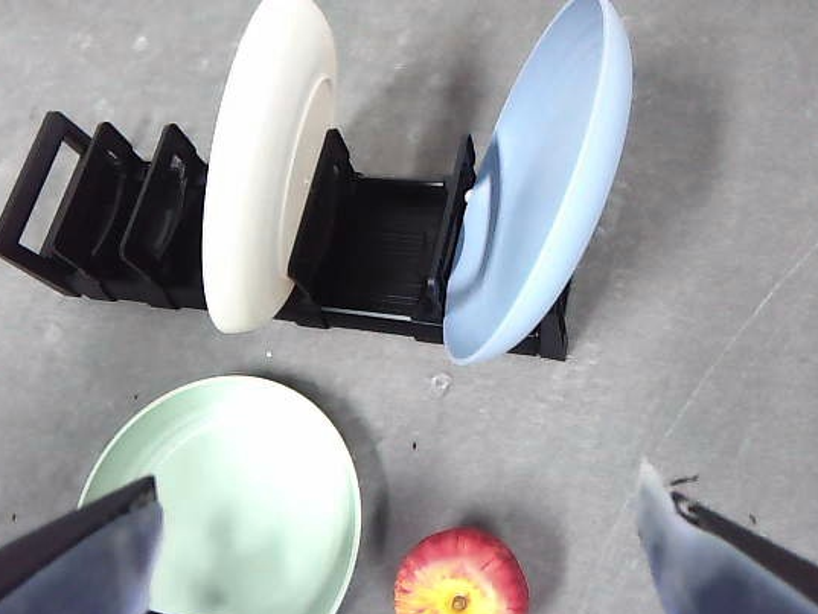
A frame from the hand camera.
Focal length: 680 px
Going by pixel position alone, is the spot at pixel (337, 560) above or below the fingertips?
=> The spot at pixel (337, 560) appears below the fingertips in the photo.
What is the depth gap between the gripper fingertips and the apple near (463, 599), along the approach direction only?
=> Something like 16.1 cm.
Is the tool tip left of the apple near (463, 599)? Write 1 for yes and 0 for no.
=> 1
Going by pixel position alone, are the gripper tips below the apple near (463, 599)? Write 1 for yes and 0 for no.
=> 0.
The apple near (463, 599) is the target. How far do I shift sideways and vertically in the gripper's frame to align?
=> You'd move 2.9 cm right and 16.1 cm down.
